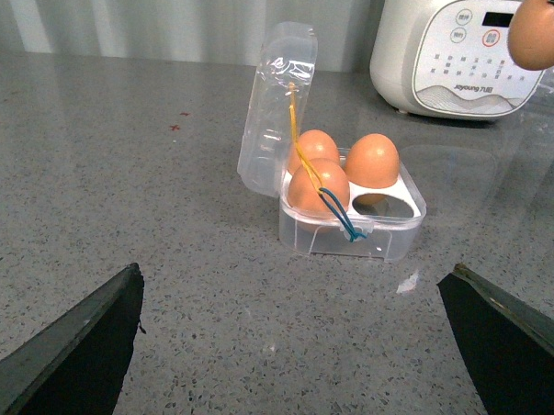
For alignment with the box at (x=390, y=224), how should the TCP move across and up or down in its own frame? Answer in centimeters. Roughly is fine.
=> 8 centimeters right, 6 centimeters down.
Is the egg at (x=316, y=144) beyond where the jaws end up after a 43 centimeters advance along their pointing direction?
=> No.
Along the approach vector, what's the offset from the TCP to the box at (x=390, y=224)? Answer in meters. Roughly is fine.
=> 0.12 meters.
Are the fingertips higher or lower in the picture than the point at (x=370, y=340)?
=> Higher.
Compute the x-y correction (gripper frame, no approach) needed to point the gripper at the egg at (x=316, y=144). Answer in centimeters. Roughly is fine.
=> 3 centimeters right, 3 centimeters down.
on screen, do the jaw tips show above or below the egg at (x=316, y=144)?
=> Below.
